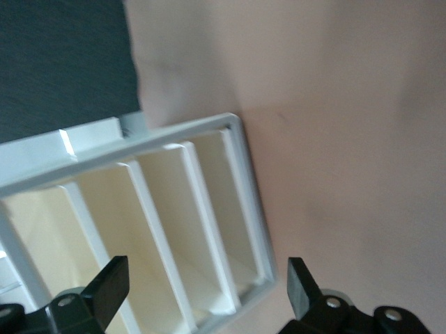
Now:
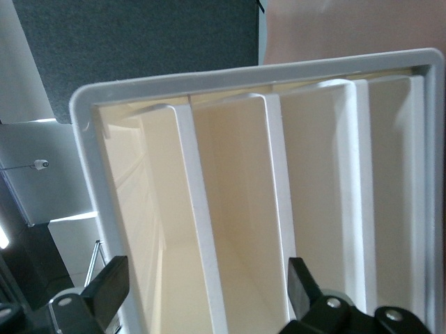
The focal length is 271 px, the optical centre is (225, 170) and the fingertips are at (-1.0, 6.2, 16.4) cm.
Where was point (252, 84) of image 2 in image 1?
[116, 158]
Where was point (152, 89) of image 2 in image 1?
[42, 179]
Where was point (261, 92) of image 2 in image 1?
[125, 160]
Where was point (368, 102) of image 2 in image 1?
[196, 155]
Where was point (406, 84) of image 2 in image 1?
[221, 136]
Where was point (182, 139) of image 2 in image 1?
[74, 205]
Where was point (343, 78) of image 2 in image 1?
[177, 143]
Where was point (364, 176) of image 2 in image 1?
[205, 200]
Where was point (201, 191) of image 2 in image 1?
[95, 236]
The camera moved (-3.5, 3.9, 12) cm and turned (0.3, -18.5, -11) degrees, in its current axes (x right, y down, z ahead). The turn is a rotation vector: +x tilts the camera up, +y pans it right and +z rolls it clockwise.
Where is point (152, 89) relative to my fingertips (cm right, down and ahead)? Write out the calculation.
In image 1: (42, 179)
Lens distortion: small
Corrected for the turn = (42, 179) rotated by (-0.3, 18.5, 11) degrees = (151, 157)
Parallax in y = 157 − 89 = 68 px
Pixels from centre = 157 − 170 = -13 px
Depth = (focal length × move down − pixels from centre × move ahead) ÷ parallax = (271 × 3.9 − (-13) × 12) ÷ 68 = (1056.9 − (-156)) ÷ 68 = 1212.9 ÷ 68 = 17.8 cm
Right of the camera = (x − centre x) × depth ÷ focal length = (152 − 225) × 17.8 ÷ 271 = -4.8 cm
Down from the camera = (y − centre y) × depth ÷ focal length = (89 − 170) × 17.8 ÷ 271 = -5.3 cm
Offset = (right, down, depth) − fingertips = (-4.8, -5.3, 17.8) − (-1.0, 6.2, 16.4) = (-3.8, -11.5, 1.4) cm
Would the fingertips close on that exact spot? no
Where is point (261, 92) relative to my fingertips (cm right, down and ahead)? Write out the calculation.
In image 1: (125, 160)
Lens distortion: small
Corrected for the turn = (125, 160) rotated by (-0.3, 18.5, 11) degrees = (220, 152)
Parallax in y = 152 − 92 = 60 px
Pixels from centre = 152 − 170 = -18 px
Depth = (focal length × move down − pixels from centre × move ahead) ÷ parallax = (271 × 3.9 − (-18) × 12) ÷ 60 = (1056.9 − (-216)) ÷ 60 = 1272.9 ÷ 60 = 21.2 cm
Right of the camera = (x − centre x) × depth ÷ focal length = (261 − 225) × 21.2 ÷ 271 = 2.8 cm
Down from the camera = (y − centre y) × depth ÷ focal length = (92 − 170) × 21.2 ÷ 271 = -6.1 cm
Offset = (right, down, depth) − fingertips = (2.8, -6.1, 21.2) − (-1.0, 6.2, 16.4) = (3.8, -12.3, 4.8) cm
Would the fingertips close on that exact spot? no
